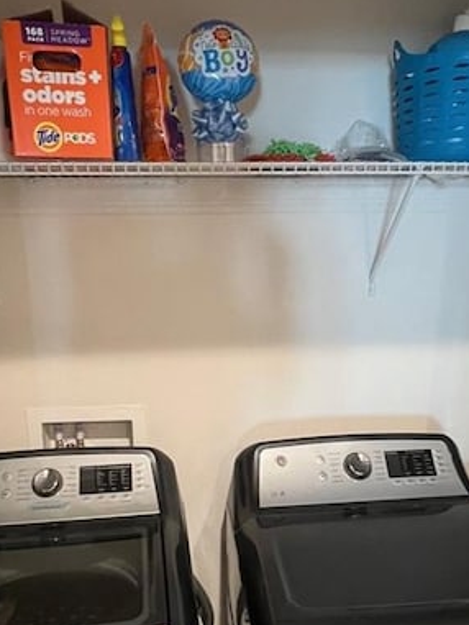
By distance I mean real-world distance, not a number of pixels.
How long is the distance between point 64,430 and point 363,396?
0.81 metres

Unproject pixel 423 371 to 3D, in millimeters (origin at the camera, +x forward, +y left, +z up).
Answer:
(1738, -521, -174)

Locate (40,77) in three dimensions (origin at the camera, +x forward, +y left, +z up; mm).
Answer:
(1197, 348, 406)

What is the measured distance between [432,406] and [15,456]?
3.65ft

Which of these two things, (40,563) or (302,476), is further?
(302,476)

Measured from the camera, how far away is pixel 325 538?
124 cm

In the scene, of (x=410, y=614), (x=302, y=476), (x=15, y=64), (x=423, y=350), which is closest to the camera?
(x=410, y=614)

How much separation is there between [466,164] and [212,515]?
109 cm

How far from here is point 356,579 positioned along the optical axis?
1.08 metres

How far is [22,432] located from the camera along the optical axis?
1603 millimetres

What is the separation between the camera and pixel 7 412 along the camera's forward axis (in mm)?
1594

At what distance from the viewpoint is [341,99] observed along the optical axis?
62.9 inches

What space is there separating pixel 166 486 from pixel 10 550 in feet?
1.17

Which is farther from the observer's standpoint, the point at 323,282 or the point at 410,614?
the point at 323,282

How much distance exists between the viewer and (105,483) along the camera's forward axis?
139 cm

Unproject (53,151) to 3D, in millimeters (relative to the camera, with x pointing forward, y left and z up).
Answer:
(1222, 336, 286)

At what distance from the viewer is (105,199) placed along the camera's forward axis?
61.1 inches

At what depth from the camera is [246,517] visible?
137 cm

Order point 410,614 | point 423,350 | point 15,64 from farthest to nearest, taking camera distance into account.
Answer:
point 423,350, point 15,64, point 410,614

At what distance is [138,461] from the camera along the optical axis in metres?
1.43

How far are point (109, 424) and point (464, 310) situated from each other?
3.28 ft

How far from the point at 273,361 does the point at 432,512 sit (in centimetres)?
56
